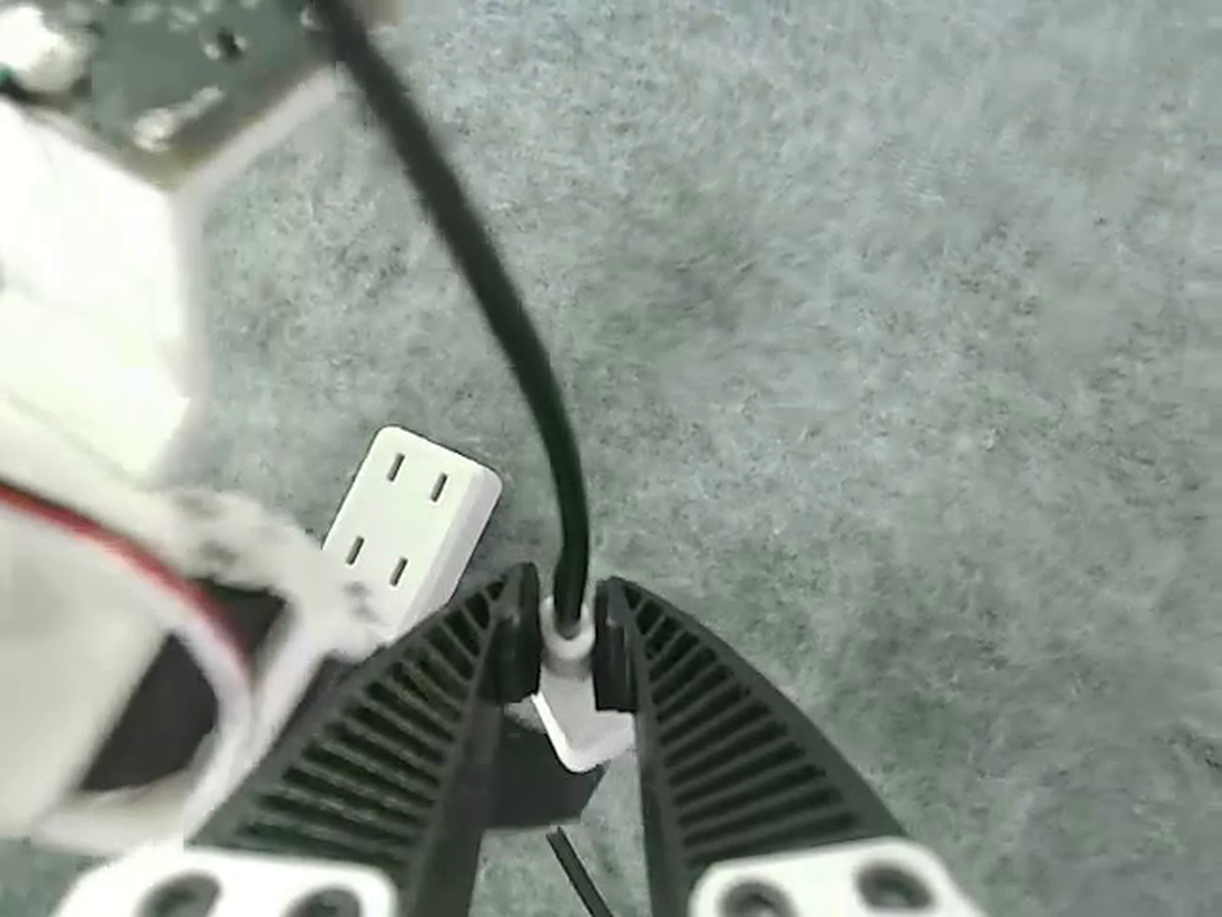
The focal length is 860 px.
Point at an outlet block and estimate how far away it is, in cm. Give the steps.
Position in the image: (405, 522)
Edge pixels: (375, 595), (446, 447)
Apparent span = sqrt((446 - 375)**2 + (595 - 447)**2) = 164 px
Actual span ~ 4.1 cm
Distance from the camera = focal length * actual span / apparent span = 860 * 4.1 / 164 = 21.5 cm
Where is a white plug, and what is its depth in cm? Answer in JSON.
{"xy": [577, 726], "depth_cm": 13.6}
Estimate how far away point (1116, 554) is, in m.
0.221
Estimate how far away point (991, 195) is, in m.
0.253
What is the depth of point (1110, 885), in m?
0.199
